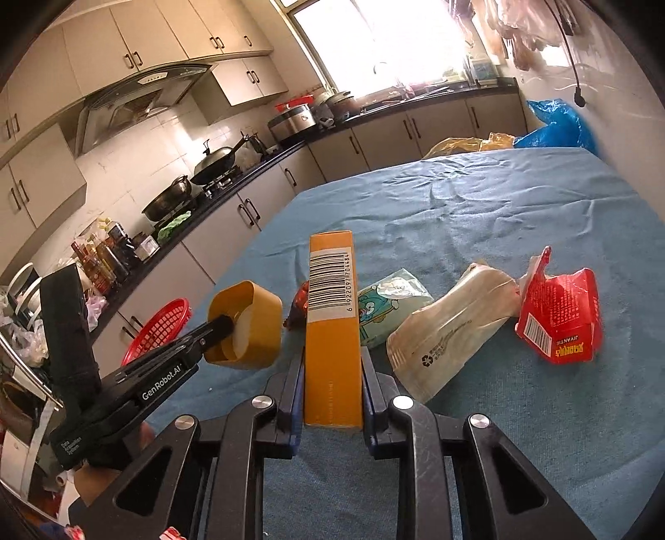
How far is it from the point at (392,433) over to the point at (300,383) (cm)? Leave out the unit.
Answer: 4.0
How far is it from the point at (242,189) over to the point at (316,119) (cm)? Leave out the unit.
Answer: 93.5
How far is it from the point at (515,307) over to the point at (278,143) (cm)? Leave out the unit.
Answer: 190.4
